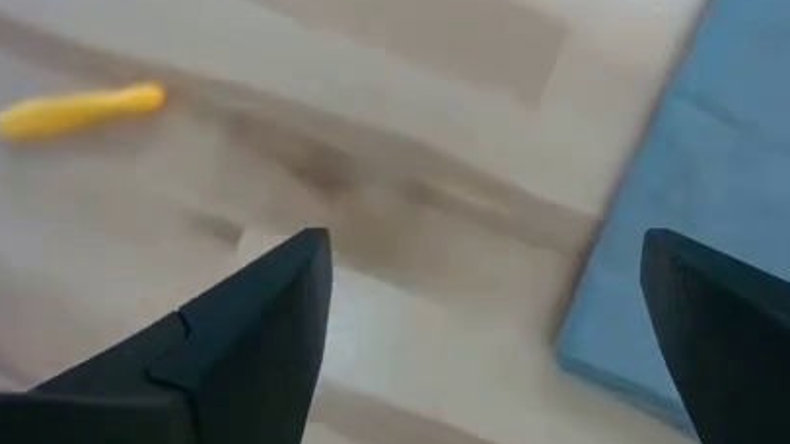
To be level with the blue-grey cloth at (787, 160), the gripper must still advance 15.5 cm.
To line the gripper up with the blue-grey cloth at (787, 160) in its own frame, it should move 13.4 cm to the right and 4.4 cm down.
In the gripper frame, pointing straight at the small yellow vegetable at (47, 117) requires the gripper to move down.
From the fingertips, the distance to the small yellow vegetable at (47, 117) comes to 22.2 cm.
